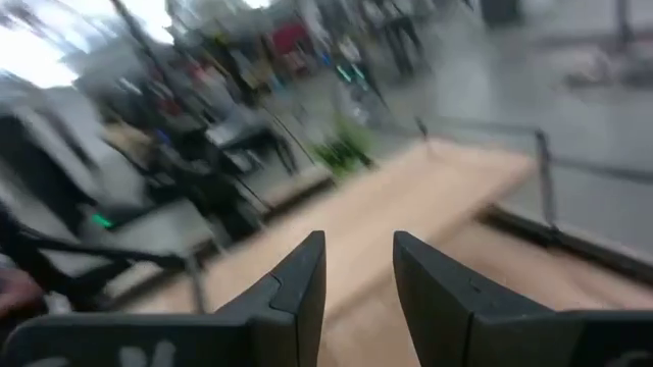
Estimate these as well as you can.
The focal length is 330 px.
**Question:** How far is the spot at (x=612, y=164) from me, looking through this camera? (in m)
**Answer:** 1.72

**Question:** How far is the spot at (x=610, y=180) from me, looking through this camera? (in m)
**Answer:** 1.67

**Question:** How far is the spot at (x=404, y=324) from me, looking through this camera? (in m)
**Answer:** 0.44

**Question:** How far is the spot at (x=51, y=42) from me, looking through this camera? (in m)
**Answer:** 2.95

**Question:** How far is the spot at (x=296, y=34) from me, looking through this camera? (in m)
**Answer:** 3.73

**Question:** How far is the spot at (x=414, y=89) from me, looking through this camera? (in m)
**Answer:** 3.89

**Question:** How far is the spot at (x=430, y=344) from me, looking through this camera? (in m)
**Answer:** 0.08

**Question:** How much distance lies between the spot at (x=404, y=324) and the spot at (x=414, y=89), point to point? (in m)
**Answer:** 3.81

